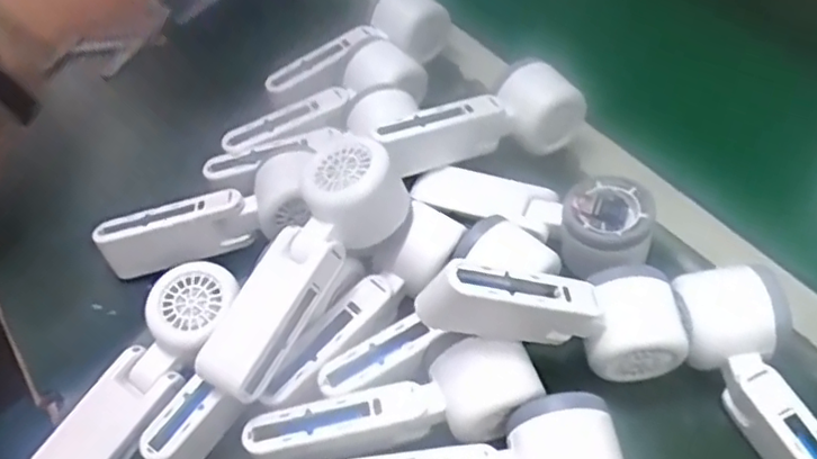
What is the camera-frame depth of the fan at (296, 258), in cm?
41.3
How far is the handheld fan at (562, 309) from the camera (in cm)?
39.9
